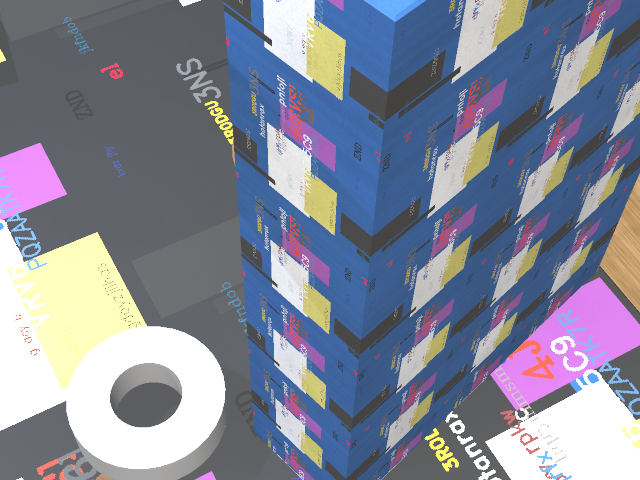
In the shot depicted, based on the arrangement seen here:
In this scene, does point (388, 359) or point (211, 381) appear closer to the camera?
point (388, 359)

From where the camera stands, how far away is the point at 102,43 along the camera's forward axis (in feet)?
2.002

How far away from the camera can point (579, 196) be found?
0.406 meters

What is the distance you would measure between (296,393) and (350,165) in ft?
0.507

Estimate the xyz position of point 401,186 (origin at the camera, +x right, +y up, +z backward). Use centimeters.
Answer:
(2.1, 1.4, -26.8)

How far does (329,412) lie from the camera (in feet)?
1.240

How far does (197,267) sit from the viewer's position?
1.703 ft

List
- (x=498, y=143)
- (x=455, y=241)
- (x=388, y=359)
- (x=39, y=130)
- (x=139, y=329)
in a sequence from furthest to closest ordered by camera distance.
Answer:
(x=39, y=130), (x=139, y=329), (x=388, y=359), (x=455, y=241), (x=498, y=143)

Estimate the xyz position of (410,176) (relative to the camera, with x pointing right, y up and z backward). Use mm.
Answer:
(24, 17, -268)

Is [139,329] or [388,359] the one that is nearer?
[388,359]

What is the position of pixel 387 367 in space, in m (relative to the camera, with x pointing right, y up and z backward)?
(0.023, -0.044, -0.357)

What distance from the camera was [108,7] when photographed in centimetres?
62.8

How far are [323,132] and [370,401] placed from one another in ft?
0.453

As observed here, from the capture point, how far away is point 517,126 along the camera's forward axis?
304mm

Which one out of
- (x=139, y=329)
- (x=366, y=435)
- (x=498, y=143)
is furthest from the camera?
(x=139, y=329)

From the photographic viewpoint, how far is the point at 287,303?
1.135 feet

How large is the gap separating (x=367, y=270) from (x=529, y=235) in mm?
120

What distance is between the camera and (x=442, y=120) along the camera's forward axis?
261 mm

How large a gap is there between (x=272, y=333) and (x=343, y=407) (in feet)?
0.122

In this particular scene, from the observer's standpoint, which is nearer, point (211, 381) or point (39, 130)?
point (211, 381)

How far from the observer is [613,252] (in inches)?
56.74

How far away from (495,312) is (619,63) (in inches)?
4.86

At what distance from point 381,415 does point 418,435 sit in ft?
0.233
